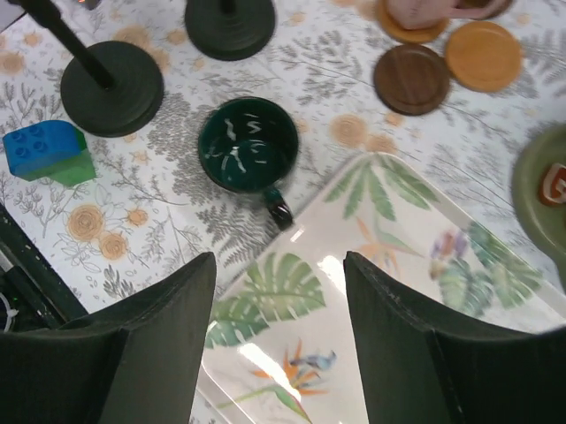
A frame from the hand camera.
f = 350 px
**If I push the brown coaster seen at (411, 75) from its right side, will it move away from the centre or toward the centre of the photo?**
Toward the centre

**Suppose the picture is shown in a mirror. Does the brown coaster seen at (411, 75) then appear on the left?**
Yes

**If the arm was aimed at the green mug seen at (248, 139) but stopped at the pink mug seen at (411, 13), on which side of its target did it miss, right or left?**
Right

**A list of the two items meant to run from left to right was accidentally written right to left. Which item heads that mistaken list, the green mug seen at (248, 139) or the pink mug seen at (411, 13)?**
The pink mug

